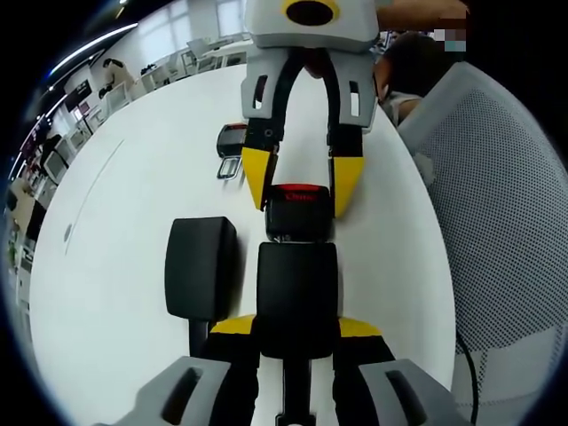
Question: does pixel (x=292, y=254) exceed 11 inches in distance from the camera
Reply YES or NO.
Answer: NO.

Question: please estimate depth for pixel (x=282, y=207)
Answer in inches. Tell me briefly.
Answer: 5.7 inches, roughly.

Question: Guess how far pixel (x=415, y=263) is from the lens. Answer in inches. Tell me briefly.
Answer: The camera is 6.1 inches from pixel (x=415, y=263).

Question: What's the camera depth reading for pixel (x=294, y=227), in inches? Tell me briefly.
Answer: Pixel (x=294, y=227) sits about 5.6 inches away.

Question: From the camera, how far is pixel (x=370, y=273), in inches? Tell me briefly.
Answer: 6.0 inches, roughly.

Question: how far is it pixel (x=370, y=273) to pixel (x=292, y=254)
Answer in inches. Tell me briefly.
Answer: Somewhere around 3.1 inches.

Question: How far are pixel (x=415, y=263) and pixel (x=294, y=227) from each other, in inches? Tell me briefly.
Answer: My estimate is 5.0 inches.

